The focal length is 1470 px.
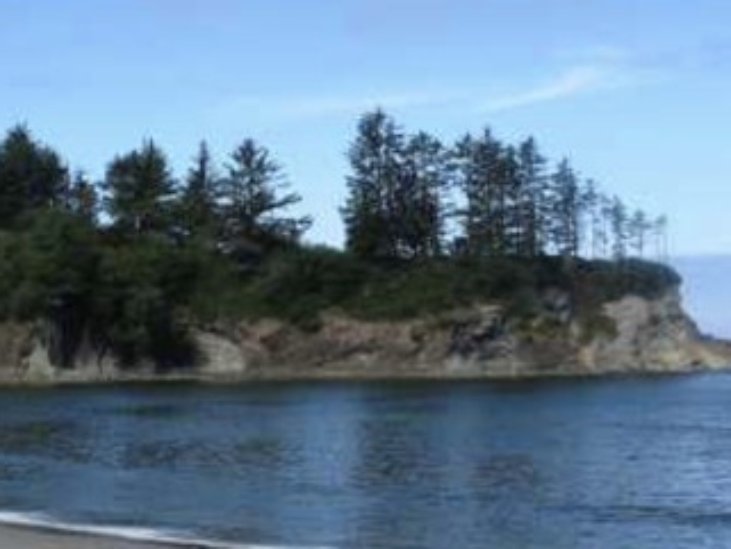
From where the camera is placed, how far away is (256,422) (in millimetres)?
64624

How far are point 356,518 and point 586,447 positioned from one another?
2247cm

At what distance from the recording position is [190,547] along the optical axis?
84.9 feet

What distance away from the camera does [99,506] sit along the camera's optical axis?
1288 inches

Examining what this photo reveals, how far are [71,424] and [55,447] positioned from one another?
39.9ft

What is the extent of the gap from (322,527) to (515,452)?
67.6 ft

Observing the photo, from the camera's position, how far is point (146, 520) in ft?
99.7

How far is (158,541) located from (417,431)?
3322 cm

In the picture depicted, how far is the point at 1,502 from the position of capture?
33.2m

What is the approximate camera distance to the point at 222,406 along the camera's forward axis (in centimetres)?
7806

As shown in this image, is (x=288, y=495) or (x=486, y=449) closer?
(x=288, y=495)

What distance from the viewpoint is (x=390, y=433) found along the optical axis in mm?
57981

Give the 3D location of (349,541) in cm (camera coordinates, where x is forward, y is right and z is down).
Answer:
(2766, -30, 501)

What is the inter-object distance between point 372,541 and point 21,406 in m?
51.3

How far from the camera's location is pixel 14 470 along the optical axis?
1607 inches

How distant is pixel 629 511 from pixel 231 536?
9923 mm

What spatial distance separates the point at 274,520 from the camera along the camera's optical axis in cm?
3084

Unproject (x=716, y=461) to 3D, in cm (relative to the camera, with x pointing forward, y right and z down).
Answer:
(4748, 1085, 586)

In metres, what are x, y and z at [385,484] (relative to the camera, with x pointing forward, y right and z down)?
(38.82, 0.52, 5.51)
